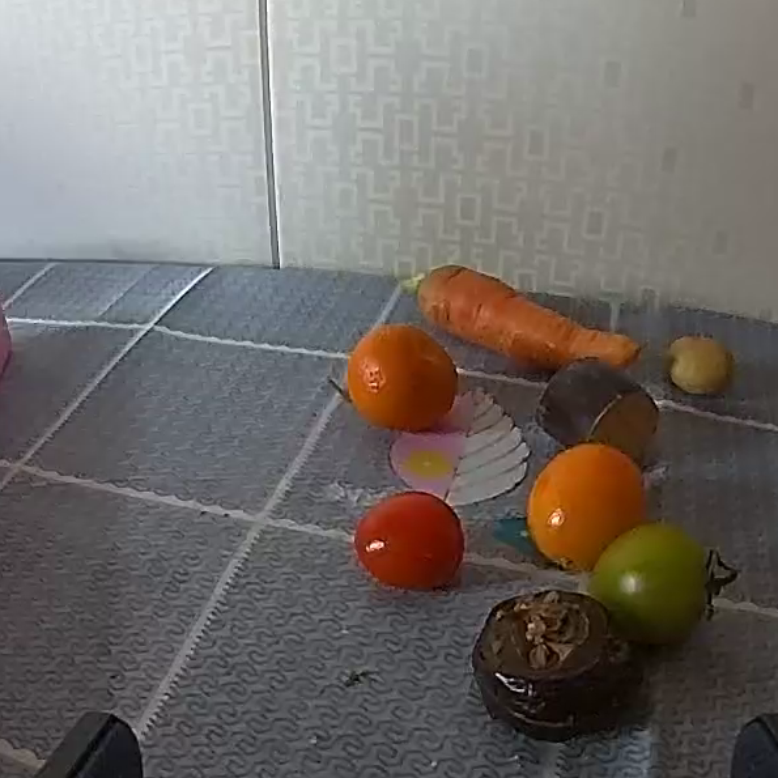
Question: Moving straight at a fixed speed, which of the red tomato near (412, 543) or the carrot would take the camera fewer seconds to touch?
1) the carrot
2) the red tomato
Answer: 2)

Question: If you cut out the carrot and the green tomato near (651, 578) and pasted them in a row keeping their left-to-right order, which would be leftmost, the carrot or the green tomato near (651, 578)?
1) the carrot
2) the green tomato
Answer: 1)

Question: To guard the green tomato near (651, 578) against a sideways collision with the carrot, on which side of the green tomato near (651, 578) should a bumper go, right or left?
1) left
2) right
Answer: 1)

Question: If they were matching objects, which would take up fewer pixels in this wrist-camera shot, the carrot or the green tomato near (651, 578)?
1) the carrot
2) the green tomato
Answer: 1)

